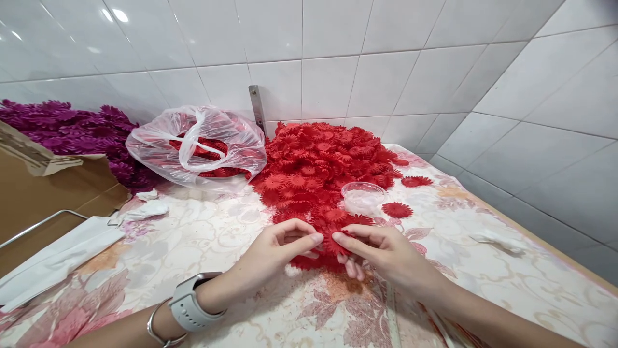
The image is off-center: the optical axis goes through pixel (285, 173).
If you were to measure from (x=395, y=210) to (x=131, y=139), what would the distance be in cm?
57.2

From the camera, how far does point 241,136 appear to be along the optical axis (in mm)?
375

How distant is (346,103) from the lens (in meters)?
0.487

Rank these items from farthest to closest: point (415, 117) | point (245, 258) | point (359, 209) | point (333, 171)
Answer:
point (415, 117), point (333, 171), point (359, 209), point (245, 258)

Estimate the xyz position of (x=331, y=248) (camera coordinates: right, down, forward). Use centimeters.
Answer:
(5.4, 11.5, 17.8)

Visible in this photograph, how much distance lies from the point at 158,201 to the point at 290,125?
0.387 m

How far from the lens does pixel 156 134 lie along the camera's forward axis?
0.334m

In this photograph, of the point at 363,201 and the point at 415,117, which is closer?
the point at 363,201

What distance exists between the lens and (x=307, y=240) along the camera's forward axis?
168 millimetres

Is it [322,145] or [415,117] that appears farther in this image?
[415,117]

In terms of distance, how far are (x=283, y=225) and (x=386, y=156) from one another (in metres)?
0.321

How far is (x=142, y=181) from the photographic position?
42.4 centimetres

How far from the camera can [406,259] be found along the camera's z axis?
146mm

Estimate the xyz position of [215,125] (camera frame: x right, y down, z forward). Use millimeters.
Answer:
(-158, -148, 346)

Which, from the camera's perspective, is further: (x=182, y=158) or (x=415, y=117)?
(x=415, y=117)

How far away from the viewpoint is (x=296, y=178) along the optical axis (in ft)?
1.033

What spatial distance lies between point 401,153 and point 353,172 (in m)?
0.278

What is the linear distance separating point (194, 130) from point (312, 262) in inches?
14.29

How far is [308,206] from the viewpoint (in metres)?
0.306

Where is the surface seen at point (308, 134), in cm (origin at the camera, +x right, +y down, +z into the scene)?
(5.3, -12.4, 35.2)

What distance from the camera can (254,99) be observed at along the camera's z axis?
1.579 feet

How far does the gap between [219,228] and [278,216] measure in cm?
11.6

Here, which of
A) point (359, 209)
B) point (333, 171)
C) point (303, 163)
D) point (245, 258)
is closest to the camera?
point (245, 258)
